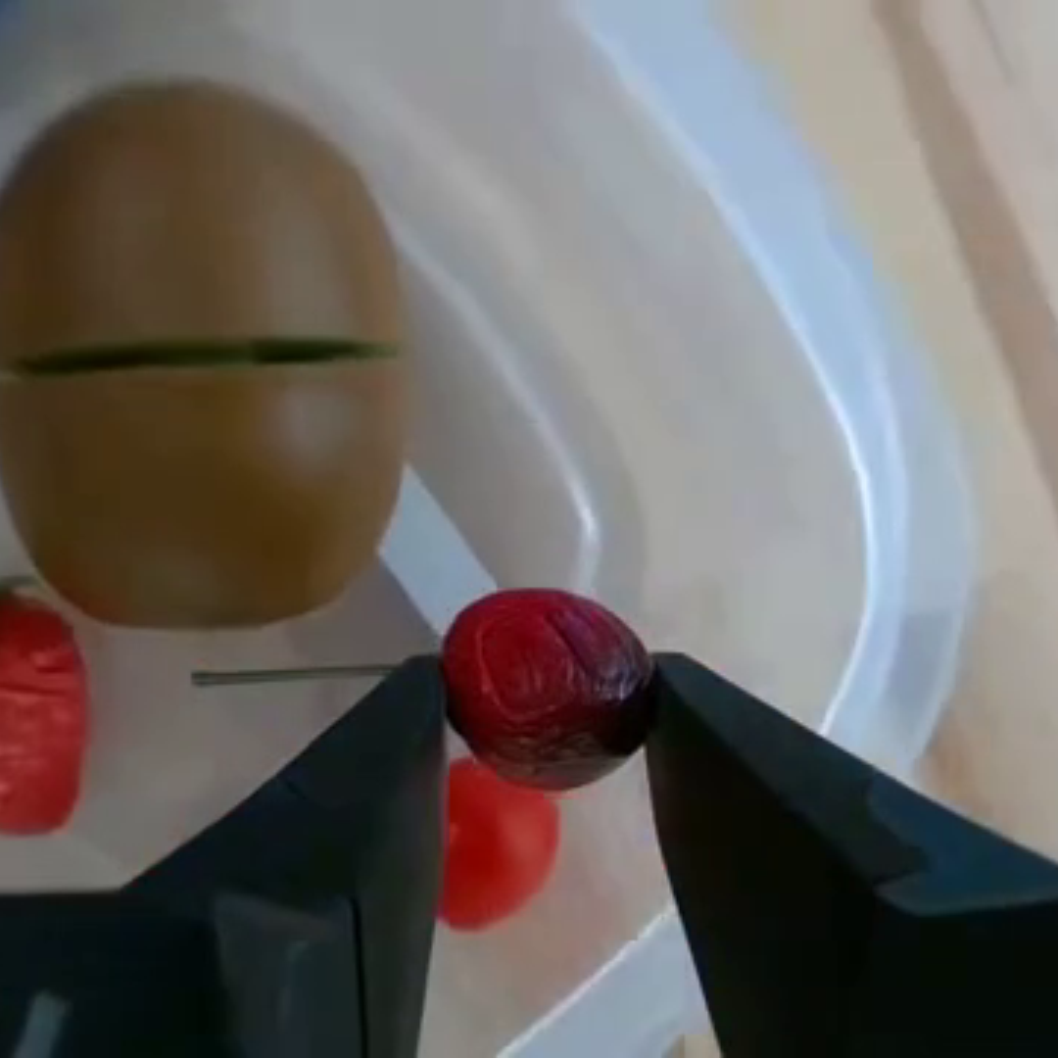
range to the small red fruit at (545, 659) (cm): 9.7
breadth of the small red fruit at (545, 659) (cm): 2.0
